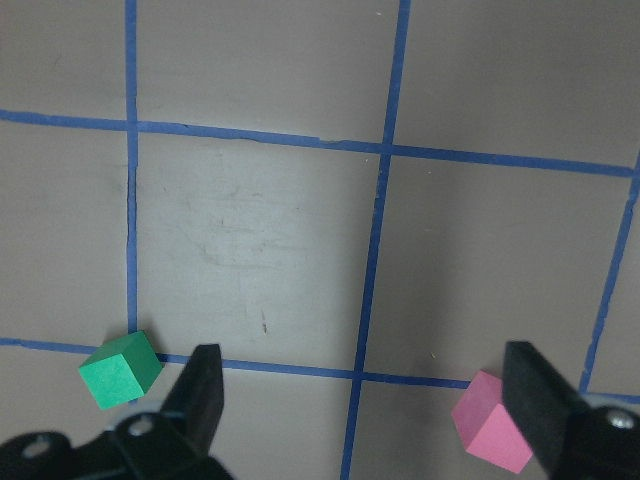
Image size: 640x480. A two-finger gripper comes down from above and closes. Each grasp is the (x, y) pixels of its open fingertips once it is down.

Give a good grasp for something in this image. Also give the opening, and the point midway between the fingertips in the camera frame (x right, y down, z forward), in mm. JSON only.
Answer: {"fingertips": [[121, 328], [128, 402]], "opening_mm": 83, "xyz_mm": [-206, 130, 473]}

